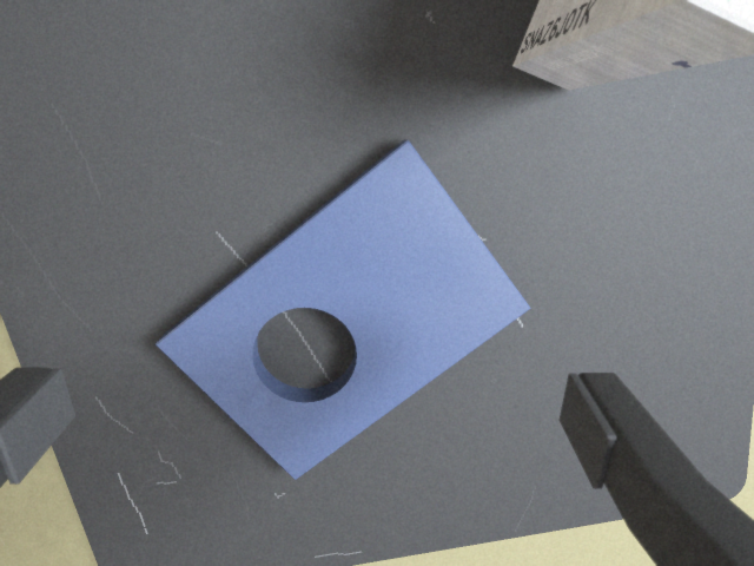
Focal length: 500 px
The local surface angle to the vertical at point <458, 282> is 90°.
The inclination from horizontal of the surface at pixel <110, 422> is 0°.
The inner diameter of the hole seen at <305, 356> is 0.033 meters.
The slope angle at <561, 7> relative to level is 90°.
